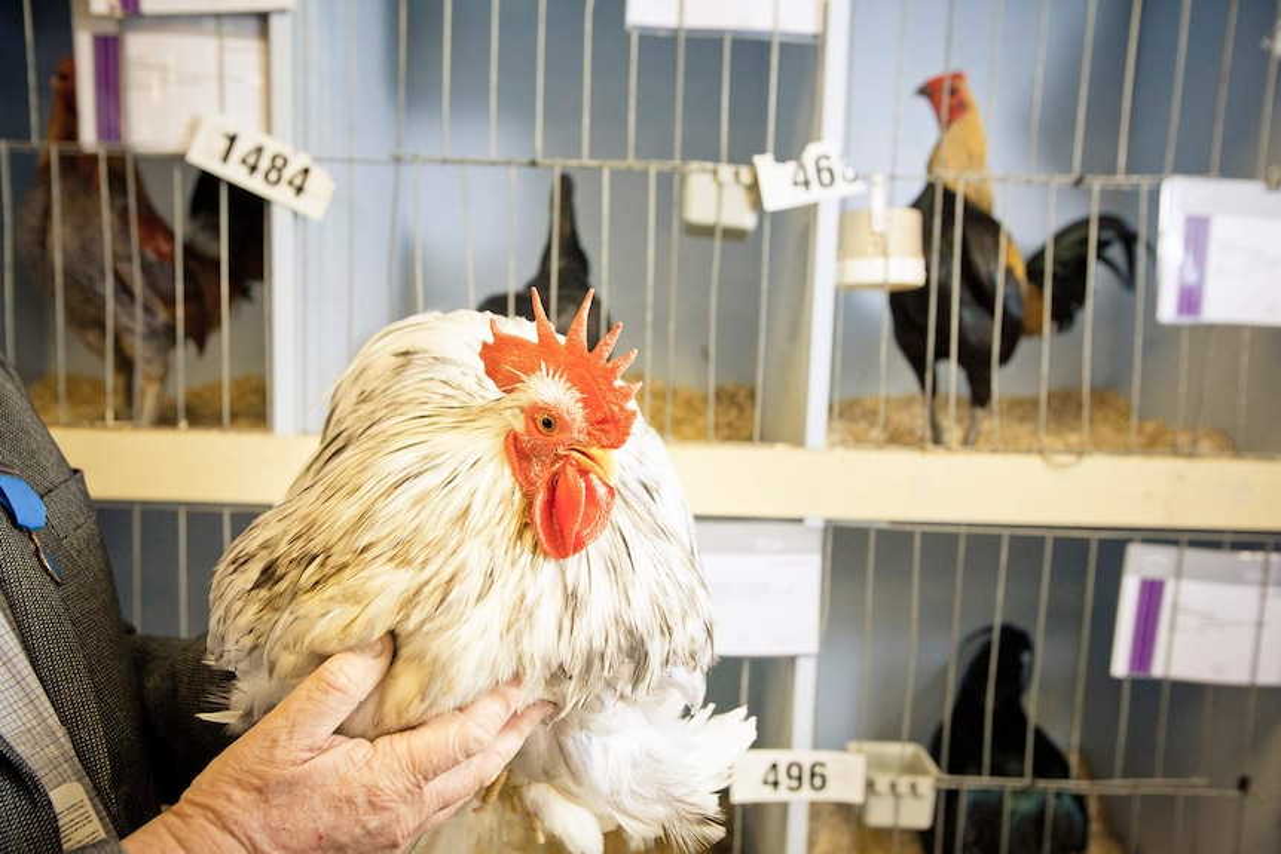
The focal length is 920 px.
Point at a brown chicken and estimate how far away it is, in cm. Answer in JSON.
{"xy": [987, 265], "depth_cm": 77.7}
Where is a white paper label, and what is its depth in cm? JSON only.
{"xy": [260, 165], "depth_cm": 66.4}
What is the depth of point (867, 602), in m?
0.964
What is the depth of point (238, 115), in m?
0.673
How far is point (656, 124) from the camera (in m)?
0.898
